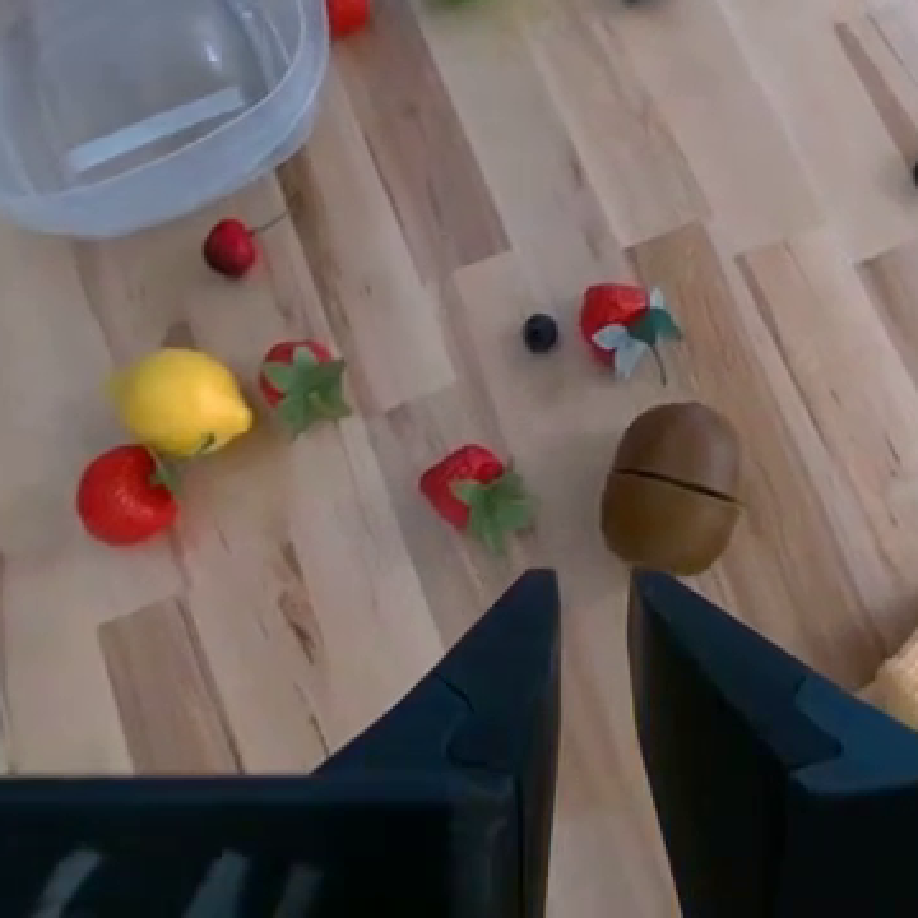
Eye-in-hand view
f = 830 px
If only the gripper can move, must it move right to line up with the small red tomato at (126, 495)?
No
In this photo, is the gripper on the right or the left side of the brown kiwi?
Left
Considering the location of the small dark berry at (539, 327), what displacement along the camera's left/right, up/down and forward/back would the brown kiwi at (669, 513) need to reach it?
0.045 m left, 0.075 m up, 0.052 m forward
